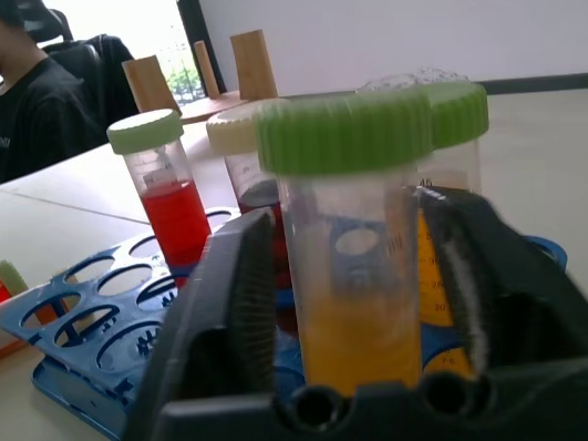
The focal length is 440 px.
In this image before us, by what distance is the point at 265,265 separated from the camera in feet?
0.32

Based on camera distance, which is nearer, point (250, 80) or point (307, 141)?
point (307, 141)

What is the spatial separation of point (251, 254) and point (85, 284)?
0.569 feet

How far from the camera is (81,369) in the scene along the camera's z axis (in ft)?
0.55

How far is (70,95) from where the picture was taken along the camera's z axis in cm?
92.2

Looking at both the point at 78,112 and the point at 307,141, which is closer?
the point at 307,141

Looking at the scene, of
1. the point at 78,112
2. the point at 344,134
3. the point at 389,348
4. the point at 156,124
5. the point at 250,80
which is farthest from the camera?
the point at 78,112

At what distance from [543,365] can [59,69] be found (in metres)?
1.12

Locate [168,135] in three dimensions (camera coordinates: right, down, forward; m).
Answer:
(-0.060, -0.041, 0.212)

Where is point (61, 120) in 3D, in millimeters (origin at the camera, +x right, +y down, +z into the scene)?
(-484, -209, 910)

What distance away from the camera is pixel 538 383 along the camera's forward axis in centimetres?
5.3

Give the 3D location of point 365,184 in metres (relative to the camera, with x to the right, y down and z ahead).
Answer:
(0.014, -0.007, 0.086)

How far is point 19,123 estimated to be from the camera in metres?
0.93

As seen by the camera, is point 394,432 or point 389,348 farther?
point 389,348

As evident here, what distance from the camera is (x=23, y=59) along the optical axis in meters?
0.96

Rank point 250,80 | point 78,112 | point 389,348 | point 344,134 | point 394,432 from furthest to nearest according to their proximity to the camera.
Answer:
1. point 78,112
2. point 250,80
3. point 389,348
4. point 344,134
5. point 394,432

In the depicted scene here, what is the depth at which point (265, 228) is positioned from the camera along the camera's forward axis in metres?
0.10

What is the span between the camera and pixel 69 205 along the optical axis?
522mm

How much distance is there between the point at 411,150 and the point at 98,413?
0.18 m

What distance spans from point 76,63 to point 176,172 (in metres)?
0.93

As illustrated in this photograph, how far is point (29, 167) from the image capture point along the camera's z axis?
0.96 metres

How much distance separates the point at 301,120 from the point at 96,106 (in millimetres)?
1037
